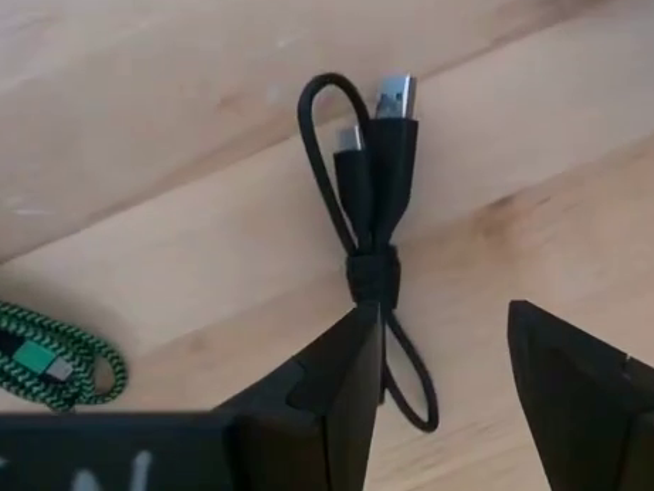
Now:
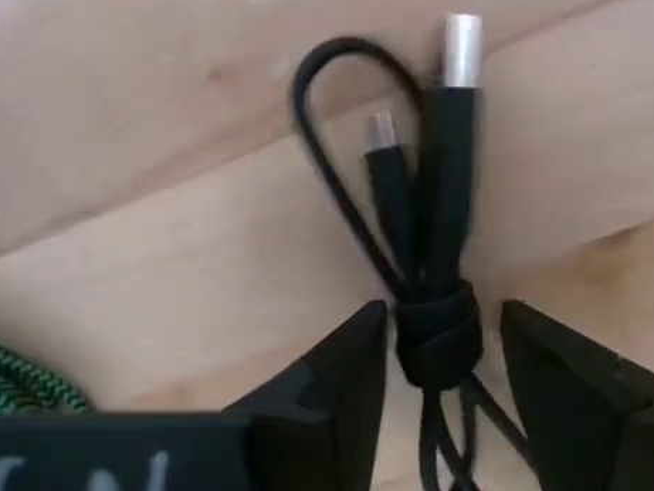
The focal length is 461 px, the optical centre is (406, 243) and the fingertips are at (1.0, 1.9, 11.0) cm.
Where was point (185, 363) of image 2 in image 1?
[193, 320]
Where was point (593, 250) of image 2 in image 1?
[485, 212]
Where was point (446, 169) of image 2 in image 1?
[394, 171]
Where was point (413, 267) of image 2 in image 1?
[366, 234]
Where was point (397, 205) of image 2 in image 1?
[361, 190]
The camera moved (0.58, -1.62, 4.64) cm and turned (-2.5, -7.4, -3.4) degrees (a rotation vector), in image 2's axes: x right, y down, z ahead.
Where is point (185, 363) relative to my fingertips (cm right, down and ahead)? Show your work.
Same point in image 1: (193, 320)
Lens distortion: small
Without the rotation = (193, 320) rotated by (2.5, 7.4, 3.4) degrees = (259, 286)
Shift in y = 286 - 363 = -77 px
Pixels from centre = 286 - 243 = 43 px
Depth = (focal length · move down - pixels from centre · move ahead) / shift = (461 · (-1.62) - 43 · 4.64) / (-77) = (-746.82 - 199.52) / (-77) = -946.34 / (-77) = 12.3 cm
Right of the camera = (x - centre x) · depth / focal length = (185 - 406) · 12.3 / 461 = -5.9 cm
Down from the camera = (y - centre y) · depth / focal length = (363 - 243) · 12.3 / 461 = 3.2 cm
Offset = (right, down, depth) - fingertips = (-5.9, 3.2, 12.3) - (1.0, 1.9, 11.0) = (-6.9, 1.3, 1.3) cm
Between the fingers? no
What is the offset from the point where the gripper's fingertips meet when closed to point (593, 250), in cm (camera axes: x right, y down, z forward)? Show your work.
Same point in image 1: (485, 212)
Lens distortion: small
Without the rotation = (485, 212) rotated by (2.5, 7.4, 3.4) degrees = (551, 197)
Shift in y = 197 - 250 = -53 px
Pixels from centre = 197 - 243 = -46 px
Depth = (focal length · move down - pixels from centre · move ahead) / shift = (461 · (-1.62) - (-46) · 4.64) / (-53) = (-746.82 - (-213.44)) / (-53) = -533.38 / (-53) = 10.1 cm
Right of the camera = (x - centre x) · depth / focal length = (593 - 406) · 10.1 / 461 = 4.1 cm
Down from the camera = (y - centre y) · depth / focal length = (250 - 243) · 10.1 / 461 = 0.2 cm
Offset = (right, down, depth) - fingertips = (4.1, 0.2, 10.1) - (1.0, 1.9, 11.0) = (3.1, -1.7, -0.9) cm
Between the fingers? no
